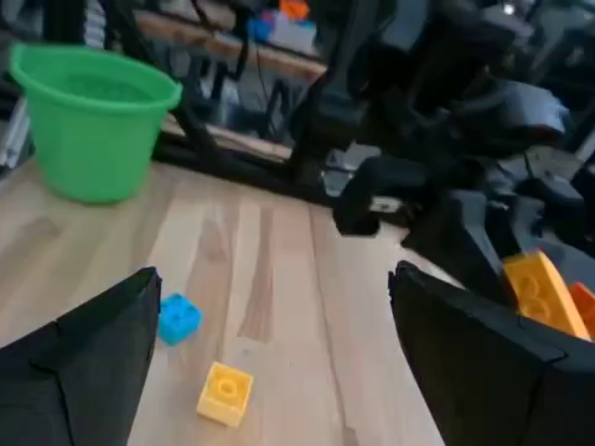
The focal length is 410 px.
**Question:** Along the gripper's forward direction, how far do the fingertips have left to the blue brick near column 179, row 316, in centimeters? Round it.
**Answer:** Around 18 cm

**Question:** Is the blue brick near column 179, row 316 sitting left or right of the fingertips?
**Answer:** Left

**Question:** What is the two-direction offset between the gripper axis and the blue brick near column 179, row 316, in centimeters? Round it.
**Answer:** 6 cm to the left and 13 cm down

